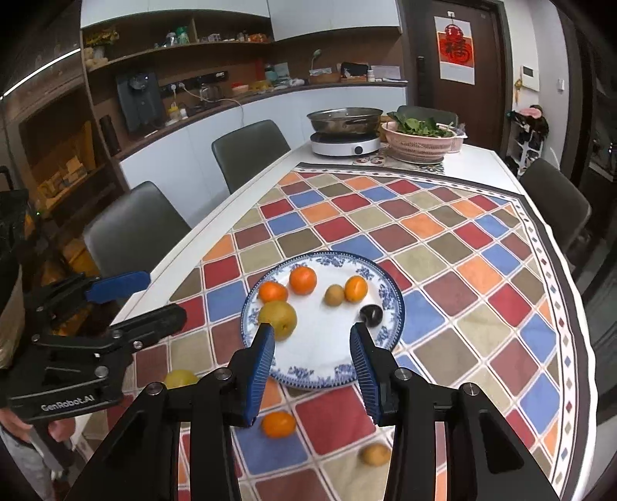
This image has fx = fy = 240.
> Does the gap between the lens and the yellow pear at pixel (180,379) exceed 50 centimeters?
No
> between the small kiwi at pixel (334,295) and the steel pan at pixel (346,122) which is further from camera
The steel pan
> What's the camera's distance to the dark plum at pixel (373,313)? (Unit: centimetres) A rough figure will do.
About 28 centimeters
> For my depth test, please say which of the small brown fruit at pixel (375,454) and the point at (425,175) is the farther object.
The point at (425,175)
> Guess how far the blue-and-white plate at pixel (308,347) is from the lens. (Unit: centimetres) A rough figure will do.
About 28 centimeters
